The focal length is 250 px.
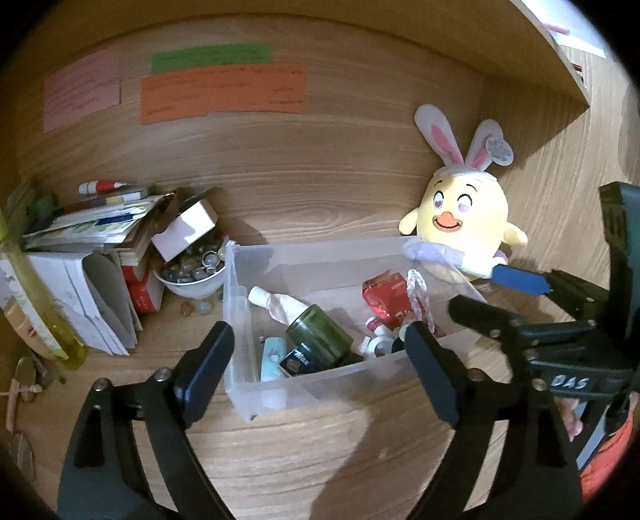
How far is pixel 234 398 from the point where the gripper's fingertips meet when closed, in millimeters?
81

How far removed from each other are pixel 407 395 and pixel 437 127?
359 mm

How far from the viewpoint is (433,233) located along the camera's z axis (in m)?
0.329

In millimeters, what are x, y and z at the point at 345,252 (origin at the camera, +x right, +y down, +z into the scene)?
(31, -7, 295)

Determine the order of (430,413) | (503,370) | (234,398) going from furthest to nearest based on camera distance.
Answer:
(503,370) → (430,413) → (234,398)

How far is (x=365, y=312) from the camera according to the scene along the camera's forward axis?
0.979 ft

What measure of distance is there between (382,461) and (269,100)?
39.5 centimetres

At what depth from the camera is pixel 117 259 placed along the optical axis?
18.6 cm

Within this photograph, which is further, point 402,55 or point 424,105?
point 424,105

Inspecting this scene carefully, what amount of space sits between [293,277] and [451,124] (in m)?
0.360

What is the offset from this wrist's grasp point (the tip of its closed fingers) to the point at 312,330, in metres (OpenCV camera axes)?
(-0.006, 0.029, 0.078)

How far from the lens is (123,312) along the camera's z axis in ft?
0.644

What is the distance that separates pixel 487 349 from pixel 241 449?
307mm

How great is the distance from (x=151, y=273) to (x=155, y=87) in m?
0.224

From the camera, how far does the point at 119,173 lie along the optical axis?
22.6cm

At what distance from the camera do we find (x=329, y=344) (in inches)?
8.15

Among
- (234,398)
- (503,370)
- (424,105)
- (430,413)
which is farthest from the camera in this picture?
(424,105)

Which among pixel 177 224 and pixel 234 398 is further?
pixel 177 224

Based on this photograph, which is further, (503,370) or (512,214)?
(512,214)

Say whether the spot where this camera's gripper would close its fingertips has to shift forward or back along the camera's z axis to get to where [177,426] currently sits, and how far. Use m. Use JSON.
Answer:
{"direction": "back", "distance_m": 0.086}

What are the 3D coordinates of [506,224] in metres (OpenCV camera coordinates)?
(0.265, -0.048, 0.272)

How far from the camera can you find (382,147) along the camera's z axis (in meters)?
0.329

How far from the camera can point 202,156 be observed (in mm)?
262

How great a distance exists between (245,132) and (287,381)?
0.273m

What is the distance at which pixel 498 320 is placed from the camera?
10.4 centimetres

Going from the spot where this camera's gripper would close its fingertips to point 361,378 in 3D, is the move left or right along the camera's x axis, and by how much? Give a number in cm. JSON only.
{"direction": "right", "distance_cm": 3.3}

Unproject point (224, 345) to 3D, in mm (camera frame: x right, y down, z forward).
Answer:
(-40, 36, 92)
